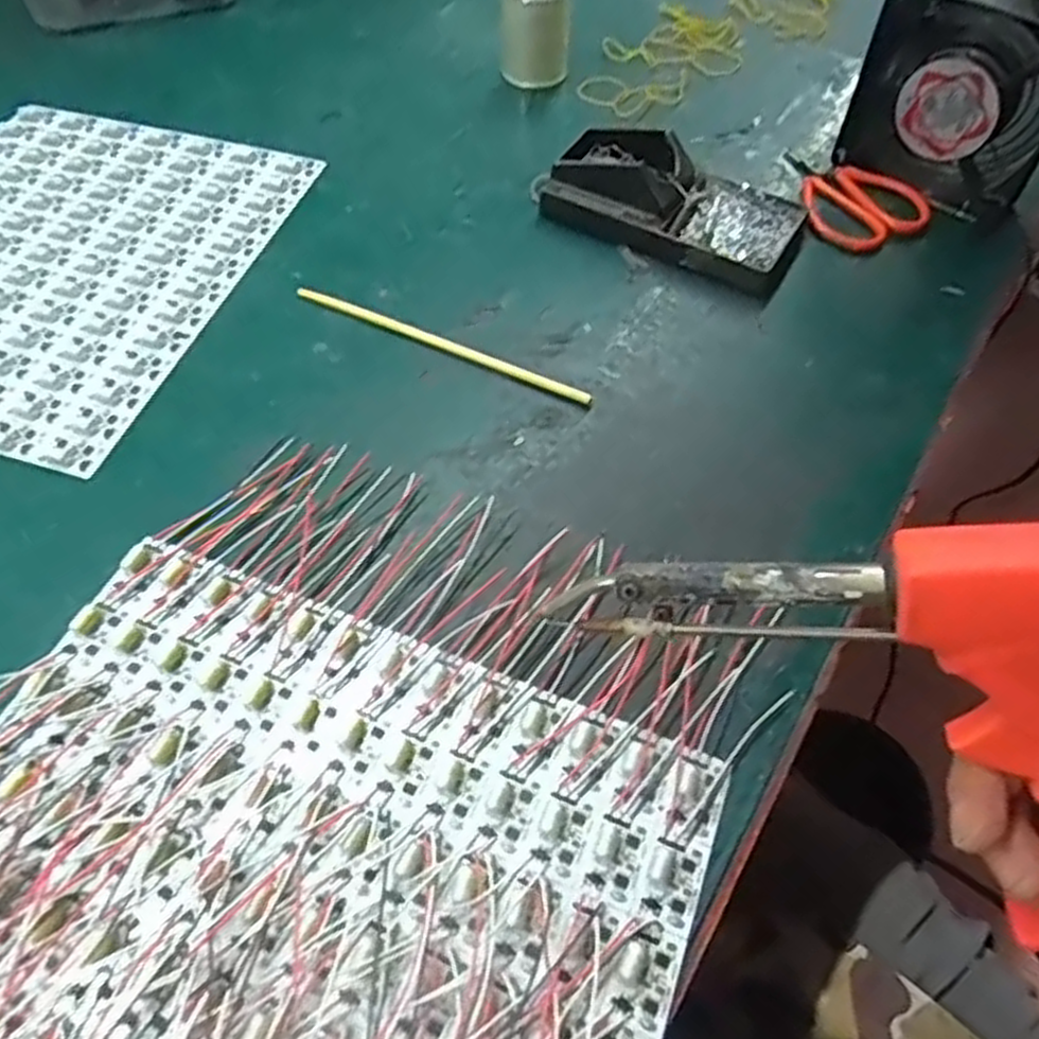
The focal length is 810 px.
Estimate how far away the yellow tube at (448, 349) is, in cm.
46.5
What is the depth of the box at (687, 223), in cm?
51.7
